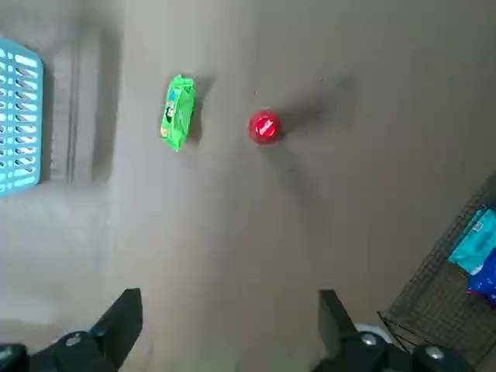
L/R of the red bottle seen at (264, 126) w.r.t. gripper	Right.
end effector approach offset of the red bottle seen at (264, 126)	9.2in.
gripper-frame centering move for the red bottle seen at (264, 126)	1.1in to the right, 4.1in up.
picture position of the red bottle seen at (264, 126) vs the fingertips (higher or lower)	Higher.
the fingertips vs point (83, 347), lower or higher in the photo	Higher.
